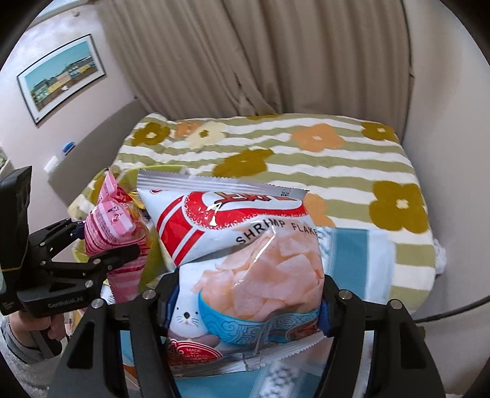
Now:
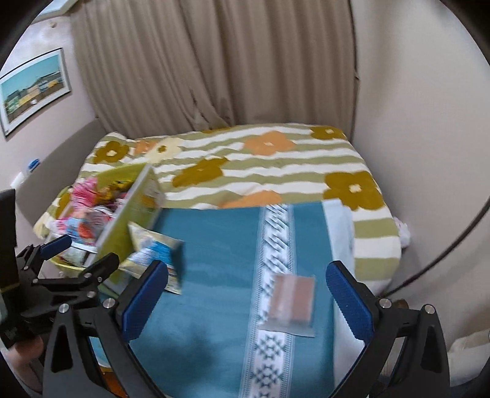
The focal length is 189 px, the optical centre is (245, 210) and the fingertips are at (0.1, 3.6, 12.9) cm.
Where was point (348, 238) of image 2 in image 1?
[387, 279]
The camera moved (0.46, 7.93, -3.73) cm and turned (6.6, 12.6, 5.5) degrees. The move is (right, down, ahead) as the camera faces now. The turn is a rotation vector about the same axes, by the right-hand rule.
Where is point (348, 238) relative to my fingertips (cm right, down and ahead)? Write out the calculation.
Same point in image 1: (387, 279)
Lens distortion: too large to triangulate
Depth by eye ~ 29.8 cm
Right of the camera ~ 18.3 cm
Down from the camera ~ 5.0 cm
Offset = (right, down, depth) - fingertips = (18.3, 5.0, 29.8) - (0.1, 3.6, 12.9) = (18.2, 1.4, 16.9) cm
Between the fingers? no
